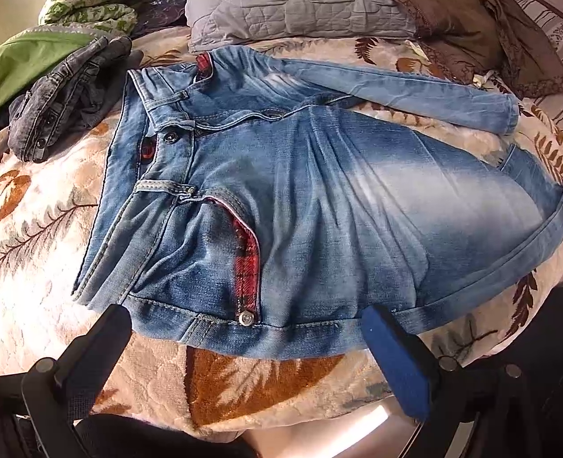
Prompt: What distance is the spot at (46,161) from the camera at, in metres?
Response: Roughly 0.263 metres.

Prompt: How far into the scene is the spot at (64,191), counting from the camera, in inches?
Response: Roughly 8.6 inches.

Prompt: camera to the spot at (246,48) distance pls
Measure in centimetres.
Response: Roughly 31.0 centimetres.

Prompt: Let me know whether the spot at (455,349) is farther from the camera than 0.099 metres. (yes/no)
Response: Yes.

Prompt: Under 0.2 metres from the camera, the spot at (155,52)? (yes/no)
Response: No.

